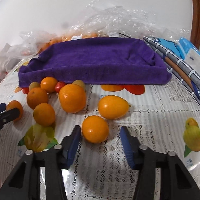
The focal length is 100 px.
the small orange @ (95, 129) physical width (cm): 3.1
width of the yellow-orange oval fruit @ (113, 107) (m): 0.039
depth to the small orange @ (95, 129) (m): 0.103
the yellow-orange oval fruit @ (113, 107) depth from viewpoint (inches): 4.9
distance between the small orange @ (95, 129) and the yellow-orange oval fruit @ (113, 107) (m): 0.037
